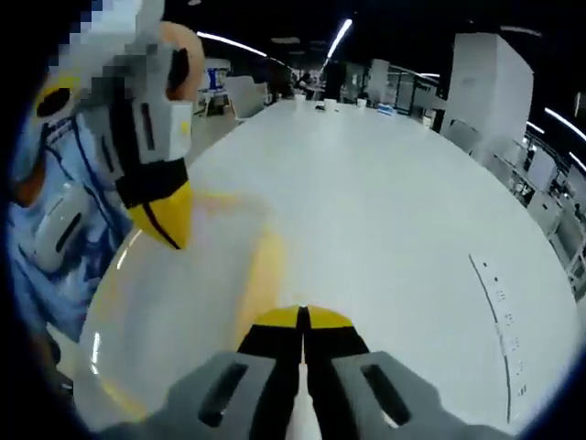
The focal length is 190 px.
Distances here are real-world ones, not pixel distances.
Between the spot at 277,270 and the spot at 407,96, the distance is 217.3 in.
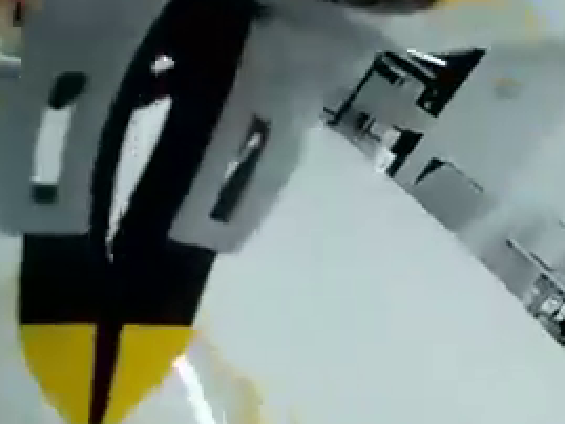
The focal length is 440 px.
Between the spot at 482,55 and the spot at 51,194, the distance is 156.6 in.
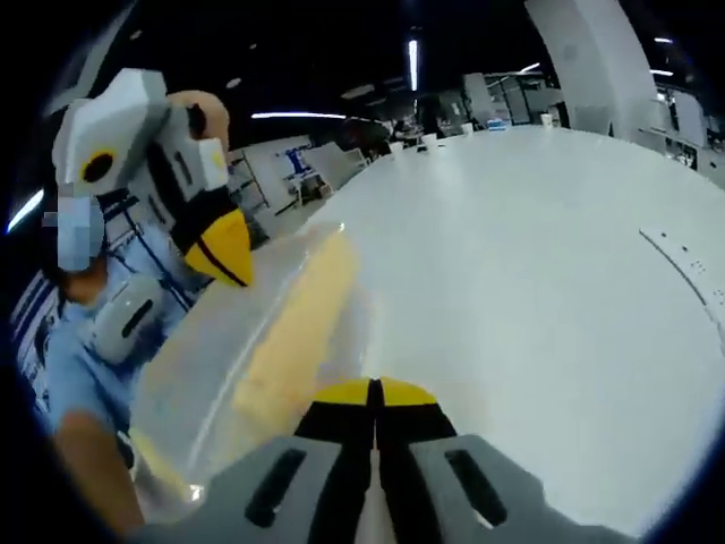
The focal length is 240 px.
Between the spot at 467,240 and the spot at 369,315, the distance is 5.3 in.
